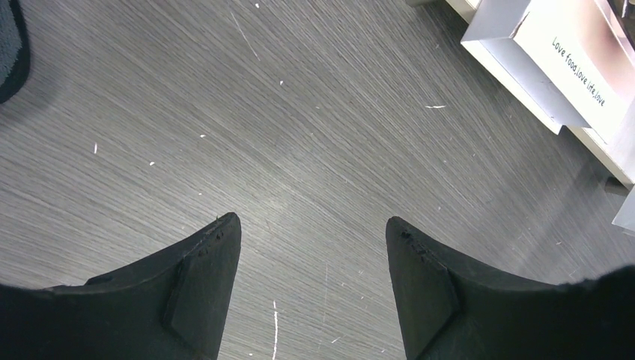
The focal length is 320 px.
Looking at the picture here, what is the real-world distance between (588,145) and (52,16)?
1.584 feet

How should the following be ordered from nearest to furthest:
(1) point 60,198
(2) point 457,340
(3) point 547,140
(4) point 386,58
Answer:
(2) point 457,340 < (1) point 60,198 < (4) point 386,58 < (3) point 547,140

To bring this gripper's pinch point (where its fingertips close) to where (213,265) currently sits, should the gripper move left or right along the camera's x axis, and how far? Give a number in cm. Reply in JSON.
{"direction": "left", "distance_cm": 3.3}

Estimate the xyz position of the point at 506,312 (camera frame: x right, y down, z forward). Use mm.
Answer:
(32, 22, 54)

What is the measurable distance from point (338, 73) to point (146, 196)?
0.586ft

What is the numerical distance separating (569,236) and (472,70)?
34.7 centimetres

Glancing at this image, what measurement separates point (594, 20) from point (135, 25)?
1.011 feet

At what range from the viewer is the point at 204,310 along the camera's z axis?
102 mm

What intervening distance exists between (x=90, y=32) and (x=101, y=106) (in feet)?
0.146

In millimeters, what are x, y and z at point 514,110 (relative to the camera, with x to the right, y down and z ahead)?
(224, -81, 366)

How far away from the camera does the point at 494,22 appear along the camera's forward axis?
0.209m

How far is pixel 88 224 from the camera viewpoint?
0.228 m

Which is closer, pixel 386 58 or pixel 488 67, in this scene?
pixel 488 67

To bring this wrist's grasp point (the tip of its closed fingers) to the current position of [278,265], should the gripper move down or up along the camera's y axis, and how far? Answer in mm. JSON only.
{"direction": "down", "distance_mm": 59}

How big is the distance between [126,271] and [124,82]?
0.177m

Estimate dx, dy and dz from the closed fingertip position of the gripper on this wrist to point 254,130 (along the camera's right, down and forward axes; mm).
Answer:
(-47, -58, 107)

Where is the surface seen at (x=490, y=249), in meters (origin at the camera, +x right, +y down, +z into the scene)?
(0.226, 0.088, 0.421)

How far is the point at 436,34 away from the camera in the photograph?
0.297 metres

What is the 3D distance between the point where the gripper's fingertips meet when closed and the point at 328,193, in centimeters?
15.1

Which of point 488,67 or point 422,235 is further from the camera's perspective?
point 488,67

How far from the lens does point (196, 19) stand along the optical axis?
21.9 cm

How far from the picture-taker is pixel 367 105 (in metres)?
0.290

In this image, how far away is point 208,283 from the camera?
0.105 meters

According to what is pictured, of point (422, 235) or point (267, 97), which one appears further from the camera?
point (267, 97)

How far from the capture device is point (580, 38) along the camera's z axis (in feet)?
0.720

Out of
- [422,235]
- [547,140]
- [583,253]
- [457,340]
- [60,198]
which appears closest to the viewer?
[457,340]

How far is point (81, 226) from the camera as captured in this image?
22.7 cm
